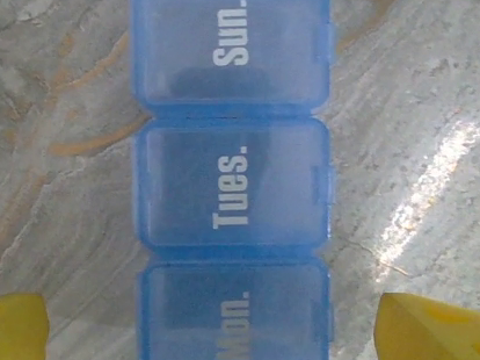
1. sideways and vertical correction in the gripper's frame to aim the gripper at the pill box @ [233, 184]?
Right by 0.4cm; up by 2.5cm.
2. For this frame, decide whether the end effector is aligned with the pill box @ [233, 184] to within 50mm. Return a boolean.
true
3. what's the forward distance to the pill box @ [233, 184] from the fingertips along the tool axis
1.2cm.
